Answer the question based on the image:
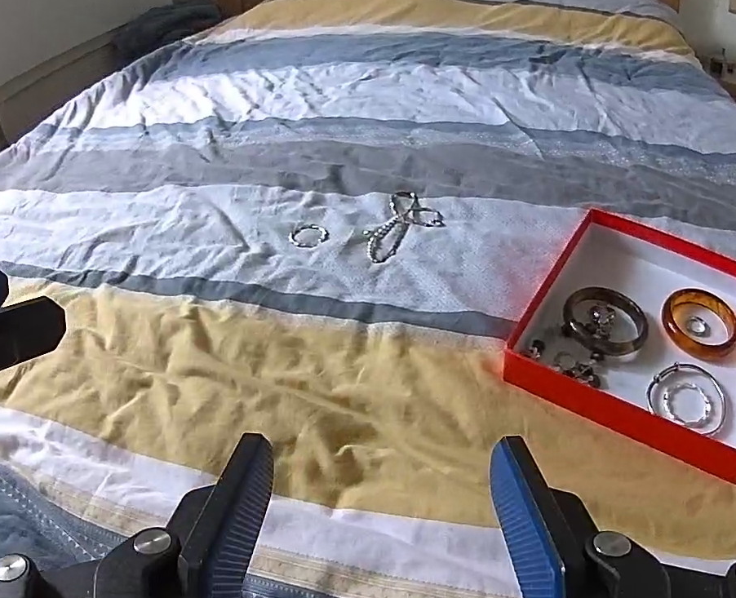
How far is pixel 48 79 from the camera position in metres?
1.539

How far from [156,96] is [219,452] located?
1.002 m

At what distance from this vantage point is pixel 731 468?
0.262 m

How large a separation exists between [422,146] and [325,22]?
0.989 meters

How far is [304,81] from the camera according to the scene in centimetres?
98.1

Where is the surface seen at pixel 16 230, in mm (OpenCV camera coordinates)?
(-530, -108, 621)

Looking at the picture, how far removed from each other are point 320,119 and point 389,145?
0.166m

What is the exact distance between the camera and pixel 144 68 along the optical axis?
1.256 meters

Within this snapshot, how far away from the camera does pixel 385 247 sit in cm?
50.1

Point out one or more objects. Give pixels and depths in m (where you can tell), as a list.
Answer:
- beaded necklace (400, 228)
- red tray (543, 378): 0.334 m
- amber bangle (702, 325)
- small ring-shaped bracelet (308, 235)
- dark bangle (608, 321)
- silver bracelet (689, 398)

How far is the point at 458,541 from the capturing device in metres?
0.269

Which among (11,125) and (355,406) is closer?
(355,406)

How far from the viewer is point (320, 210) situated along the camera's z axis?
0.561 m

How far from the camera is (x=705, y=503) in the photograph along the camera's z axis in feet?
0.849

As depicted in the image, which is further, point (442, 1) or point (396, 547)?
point (442, 1)

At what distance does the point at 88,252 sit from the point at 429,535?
0.507 m

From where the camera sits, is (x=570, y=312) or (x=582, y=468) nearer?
(x=582, y=468)

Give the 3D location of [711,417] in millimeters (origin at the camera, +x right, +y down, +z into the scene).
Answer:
(262, 88, 311)
